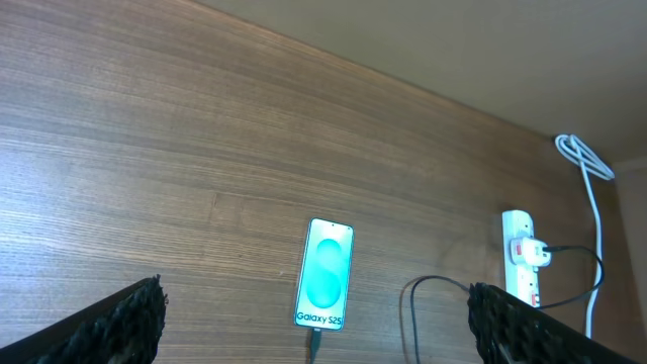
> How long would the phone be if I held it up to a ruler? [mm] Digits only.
144
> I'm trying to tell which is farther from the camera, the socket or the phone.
socket
